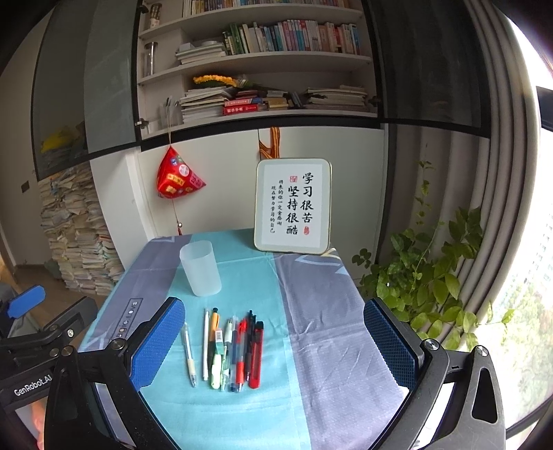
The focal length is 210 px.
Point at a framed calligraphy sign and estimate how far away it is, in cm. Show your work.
Position in the image: (293, 206)
Edges: (291, 252), (294, 158)
Size in pixels = sqrt((294 - 291)^2 + (252 - 158)^2) = 94 px
Physical size ≈ 24.2 cm
Depth = focal length * physical size / size in pixels = 210 * 24.2 / 94 = 54.1 cm
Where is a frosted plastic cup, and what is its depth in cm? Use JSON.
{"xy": [200, 269], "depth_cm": 38.6}
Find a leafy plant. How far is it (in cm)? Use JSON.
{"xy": [425, 277], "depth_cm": 51.2}
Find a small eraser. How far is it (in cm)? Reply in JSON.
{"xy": [218, 338], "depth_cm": 29.8}
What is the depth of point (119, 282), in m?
0.451
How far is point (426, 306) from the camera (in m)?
0.517
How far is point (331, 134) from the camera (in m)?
0.739
